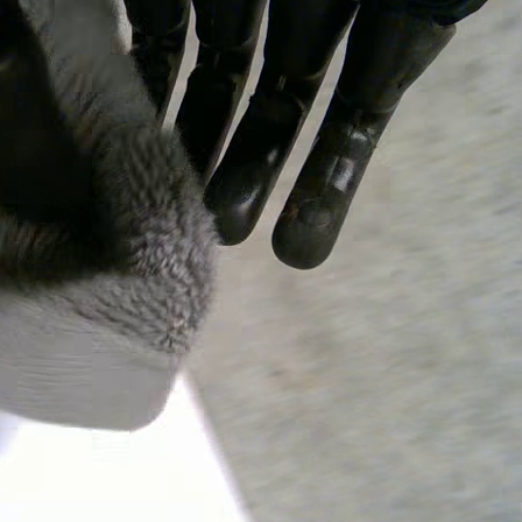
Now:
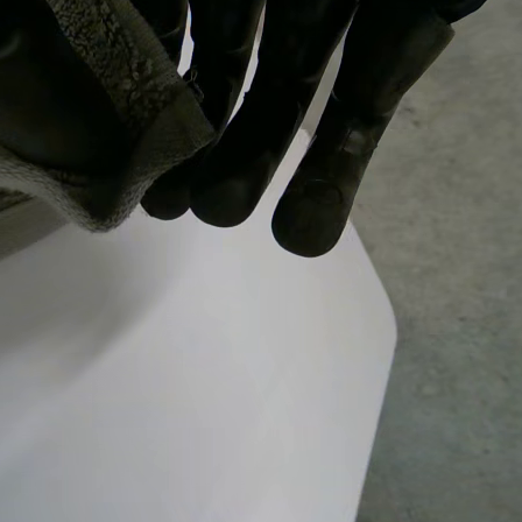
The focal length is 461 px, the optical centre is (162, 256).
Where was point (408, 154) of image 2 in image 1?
[282, 414]
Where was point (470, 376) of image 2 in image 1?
out of view
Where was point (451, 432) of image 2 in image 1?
out of view
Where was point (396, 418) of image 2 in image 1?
out of view
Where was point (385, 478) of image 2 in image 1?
out of view
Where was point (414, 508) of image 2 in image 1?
out of view
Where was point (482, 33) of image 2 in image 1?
[340, 316]
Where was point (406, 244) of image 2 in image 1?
[283, 507]
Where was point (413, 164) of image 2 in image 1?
[287, 425]
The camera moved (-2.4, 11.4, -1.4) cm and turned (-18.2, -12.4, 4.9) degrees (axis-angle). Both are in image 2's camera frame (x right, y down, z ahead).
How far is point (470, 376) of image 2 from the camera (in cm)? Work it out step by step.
In image 1: out of view, so can't triangulate
Depth by eye: about 57.2 cm
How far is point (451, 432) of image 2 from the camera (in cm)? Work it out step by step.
In image 1: out of view, so can't triangulate
Depth by eye: about 61.1 cm
